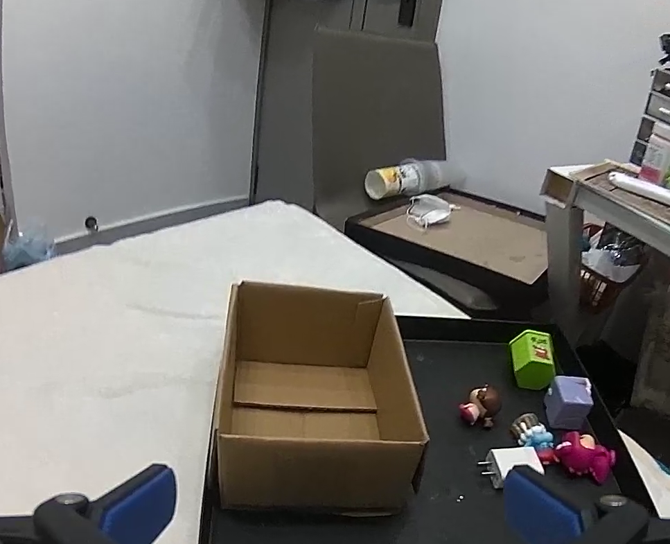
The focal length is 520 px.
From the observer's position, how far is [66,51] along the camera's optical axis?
4.226 ft

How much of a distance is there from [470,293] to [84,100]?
1.30 meters

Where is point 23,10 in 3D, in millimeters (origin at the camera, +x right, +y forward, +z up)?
(-874, 1138, 785)

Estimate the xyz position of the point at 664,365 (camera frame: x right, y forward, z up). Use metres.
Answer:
(0.553, 0.727, -0.138)

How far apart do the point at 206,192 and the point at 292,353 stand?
1.44 metres

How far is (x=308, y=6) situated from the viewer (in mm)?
1485

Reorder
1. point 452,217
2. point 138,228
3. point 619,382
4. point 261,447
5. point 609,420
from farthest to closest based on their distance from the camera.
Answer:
point 138,228 → point 452,217 → point 619,382 → point 609,420 → point 261,447

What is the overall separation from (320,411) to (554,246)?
0.40m

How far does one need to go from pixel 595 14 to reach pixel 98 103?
1.37 m

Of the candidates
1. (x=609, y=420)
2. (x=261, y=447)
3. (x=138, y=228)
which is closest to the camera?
(x=261, y=447)

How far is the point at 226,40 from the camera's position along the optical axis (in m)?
1.61

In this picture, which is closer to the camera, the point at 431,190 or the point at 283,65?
the point at 431,190

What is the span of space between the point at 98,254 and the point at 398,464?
56.7 centimetres

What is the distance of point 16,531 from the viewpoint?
7.5cm

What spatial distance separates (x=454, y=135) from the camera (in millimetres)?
1201

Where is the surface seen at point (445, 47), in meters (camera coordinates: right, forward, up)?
(0.263, 1.153, 0.552)

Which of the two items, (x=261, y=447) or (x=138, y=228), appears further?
(x=138, y=228)

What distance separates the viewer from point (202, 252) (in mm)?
743

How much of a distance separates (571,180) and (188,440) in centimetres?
49.0

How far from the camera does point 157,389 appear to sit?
0.49 meters

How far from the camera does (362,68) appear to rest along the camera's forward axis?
3.339 ft

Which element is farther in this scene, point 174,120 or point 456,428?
point 174,120

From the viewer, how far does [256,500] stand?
350 millimetres
